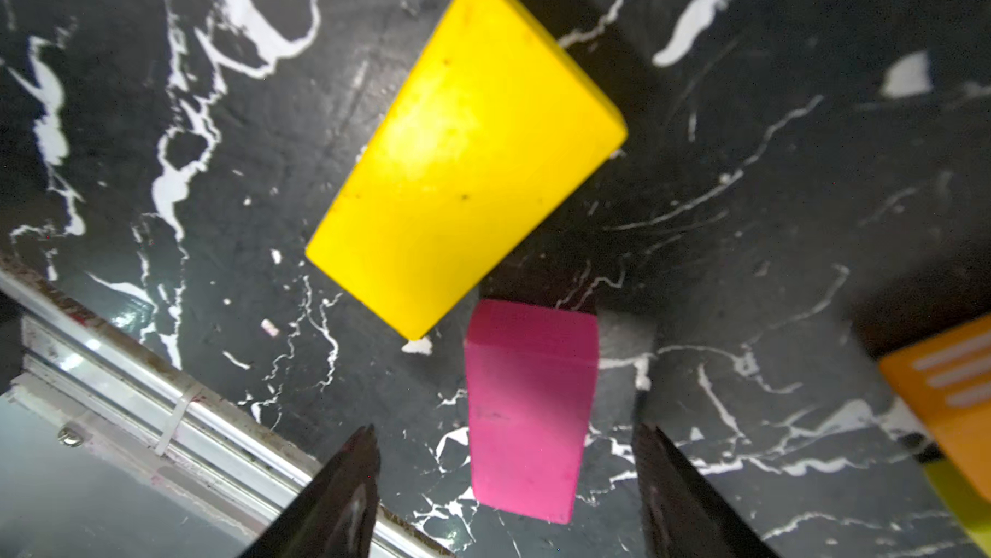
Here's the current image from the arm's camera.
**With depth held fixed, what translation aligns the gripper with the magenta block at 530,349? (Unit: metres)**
0.004 m right and 0.033 m up

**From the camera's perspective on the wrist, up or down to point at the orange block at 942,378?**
up

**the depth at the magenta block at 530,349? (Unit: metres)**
~0.077 m

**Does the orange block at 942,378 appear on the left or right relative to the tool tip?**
right

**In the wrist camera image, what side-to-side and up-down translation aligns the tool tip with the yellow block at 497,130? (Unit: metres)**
0.002 m left and 0.076 m up

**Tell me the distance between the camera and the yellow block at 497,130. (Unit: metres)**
~0.056 m

